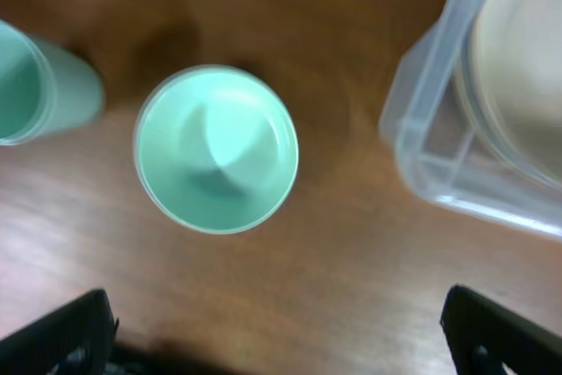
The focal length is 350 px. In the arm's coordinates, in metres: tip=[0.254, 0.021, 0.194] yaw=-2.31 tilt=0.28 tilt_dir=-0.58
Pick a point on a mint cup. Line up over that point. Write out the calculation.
Mint cup: at (3, 77)
Spot straight below the gripper: (291, 191)
Error right in the picture ≈ -0.218 m
Error up in the picture ≈ 0.080 m
Picture right, in the arm's axes = (cos(yaw), sin(yaw)) = (cos(-2.31), sin(-2.31)) = (-0.674, -0.739)
Picture up, in the arm's axes = (-sin(yaw), cos(yaw)) = (0.739, -0.674)
Move = error right × picture right + error up × picture up = -0.218 × (-0.674, -0.739) + 0.080 × (0.739, -0.674) = (0.206, 0.107) m
Goal = tip + move = (0.254, 0.021) + (0.206, 0.107) = (0.460, 0.128) m
Distance to move = √(0.206² + 0.107²) = 0.232 m
Lined up before moving (within 0.02 m)? 0.232 ≥ 0.02, so no
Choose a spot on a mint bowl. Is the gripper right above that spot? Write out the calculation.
Mint bowl: at (218, 151)
Spot straight below the gripper: (291, 191)
Error right in the picture ≈ -0.063 m
Error up in the picture ≈ 0.024 m
Picture right, in the arm's axes = (cos(yaw), sin(yaw)) = (cos(-2.31), sin(-2.31)) = (-0.674, -0.739)
Picture up, in the arm's axes = (-sin(yaw), cos(yaw)) = (0.739, -0.674)
Move = error right × picture right + error up × picture up = -0.063 × (-0.674, -0.739) + 0.024 × (0.739, -0.674) = (0.060, 0.030) m
Goal = tip + move = (0.254, 0.021) + (0.060, 0.030) = (0.314, 0.051) m
Distance to move = √(0.060² + 0.030²) = 0.067 m
Lined up (within 0.02 m)? 0.067 ≥ 0.02, so no
